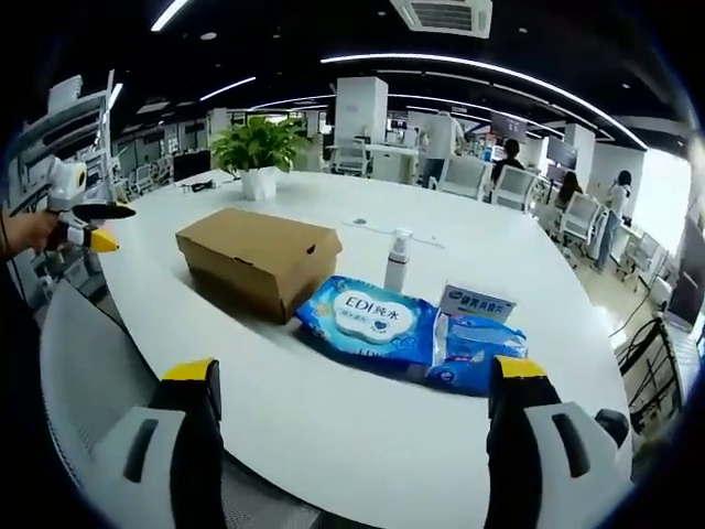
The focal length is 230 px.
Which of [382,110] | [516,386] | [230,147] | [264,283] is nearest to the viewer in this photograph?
[516,386]

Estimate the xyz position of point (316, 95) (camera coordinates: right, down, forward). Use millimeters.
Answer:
(-1016, -4572, 5190)

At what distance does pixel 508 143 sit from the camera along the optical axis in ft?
6.23

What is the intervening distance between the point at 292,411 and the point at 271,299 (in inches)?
6.07

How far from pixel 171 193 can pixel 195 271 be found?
3.680 feet

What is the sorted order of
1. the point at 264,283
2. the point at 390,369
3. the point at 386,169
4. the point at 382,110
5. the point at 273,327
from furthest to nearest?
the point at 382,110 > the point at 386,169 > the point at 273,327 > the point at 264,283 > the point at 390,369

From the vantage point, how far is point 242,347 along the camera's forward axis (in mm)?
280

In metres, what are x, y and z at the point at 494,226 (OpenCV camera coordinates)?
(0.497, -0.121, 0.709)

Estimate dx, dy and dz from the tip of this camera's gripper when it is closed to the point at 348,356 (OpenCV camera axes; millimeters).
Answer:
(-18, 69, 157)

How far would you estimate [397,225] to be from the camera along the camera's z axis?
0.65m

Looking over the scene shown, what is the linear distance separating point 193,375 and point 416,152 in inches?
141.58

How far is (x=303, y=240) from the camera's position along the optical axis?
354 mm

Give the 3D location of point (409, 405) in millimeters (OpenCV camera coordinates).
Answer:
(64, 166, 224)

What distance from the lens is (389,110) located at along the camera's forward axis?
5744mm

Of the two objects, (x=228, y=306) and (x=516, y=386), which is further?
(x=228, y=306)

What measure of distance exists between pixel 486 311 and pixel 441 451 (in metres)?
0.21

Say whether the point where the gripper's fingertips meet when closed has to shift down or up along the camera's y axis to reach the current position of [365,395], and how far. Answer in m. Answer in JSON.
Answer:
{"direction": "down", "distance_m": 0.100}

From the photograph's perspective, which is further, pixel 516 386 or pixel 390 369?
pixel 390 369

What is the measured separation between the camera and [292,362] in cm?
27.1

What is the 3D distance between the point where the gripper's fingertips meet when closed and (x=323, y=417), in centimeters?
14.8

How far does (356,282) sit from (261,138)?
68.2 cm

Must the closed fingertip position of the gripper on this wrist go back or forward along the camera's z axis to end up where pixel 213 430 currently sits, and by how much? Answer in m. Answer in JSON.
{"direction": "back", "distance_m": 0.077}

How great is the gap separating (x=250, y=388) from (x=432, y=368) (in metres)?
0.22

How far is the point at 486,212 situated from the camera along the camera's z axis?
838 mm

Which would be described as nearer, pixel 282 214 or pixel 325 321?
pixel 325 321

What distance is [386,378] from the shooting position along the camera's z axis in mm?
256

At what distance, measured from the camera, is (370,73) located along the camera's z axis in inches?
171.88
